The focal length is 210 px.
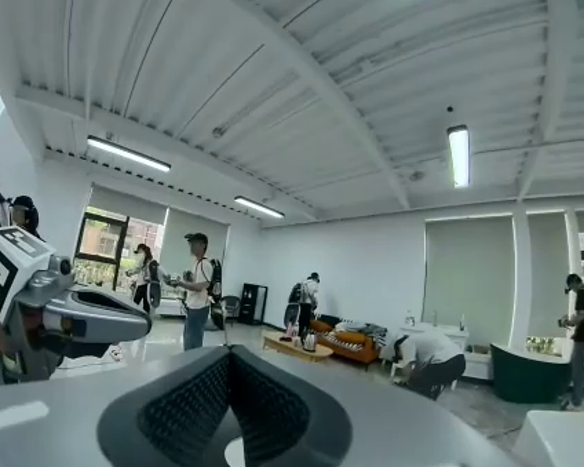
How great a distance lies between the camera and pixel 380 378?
2695mm

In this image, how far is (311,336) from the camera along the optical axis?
232.3cm

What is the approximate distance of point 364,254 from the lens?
4.227m

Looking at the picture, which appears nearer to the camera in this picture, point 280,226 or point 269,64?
point 269,64

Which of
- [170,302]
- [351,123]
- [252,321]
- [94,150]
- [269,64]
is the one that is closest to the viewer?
[269,64]

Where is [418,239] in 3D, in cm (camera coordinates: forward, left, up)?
(374.8, -231.4, -7.7)

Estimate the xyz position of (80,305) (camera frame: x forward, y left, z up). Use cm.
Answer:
(11.9, 18.7, -6.5)

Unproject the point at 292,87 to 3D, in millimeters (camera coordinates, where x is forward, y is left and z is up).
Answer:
(1731, -68, 1322)

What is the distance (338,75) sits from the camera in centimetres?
158.7

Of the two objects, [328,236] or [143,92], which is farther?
[328,236]

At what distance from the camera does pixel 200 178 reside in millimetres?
3609

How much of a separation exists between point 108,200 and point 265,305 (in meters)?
4.533

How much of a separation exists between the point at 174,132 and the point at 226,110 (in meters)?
0.864

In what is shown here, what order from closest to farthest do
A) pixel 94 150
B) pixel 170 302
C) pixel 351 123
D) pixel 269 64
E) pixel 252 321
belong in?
1. pixel 269 64
2. pixel 351 123
3. pixel 94 150
4. pixel 170 302
5. pixel 252 321

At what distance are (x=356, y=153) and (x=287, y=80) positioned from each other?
4.421ft

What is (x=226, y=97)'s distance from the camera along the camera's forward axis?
5.905 feet

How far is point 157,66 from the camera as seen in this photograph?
1.318m

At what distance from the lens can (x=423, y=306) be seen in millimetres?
3391

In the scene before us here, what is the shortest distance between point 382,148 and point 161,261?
4.605 metres

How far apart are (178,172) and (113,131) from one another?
1.639m

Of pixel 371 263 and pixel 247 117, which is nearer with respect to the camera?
pixel 247 117

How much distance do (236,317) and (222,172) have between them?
12.655 ft

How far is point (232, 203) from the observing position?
15.836 feet
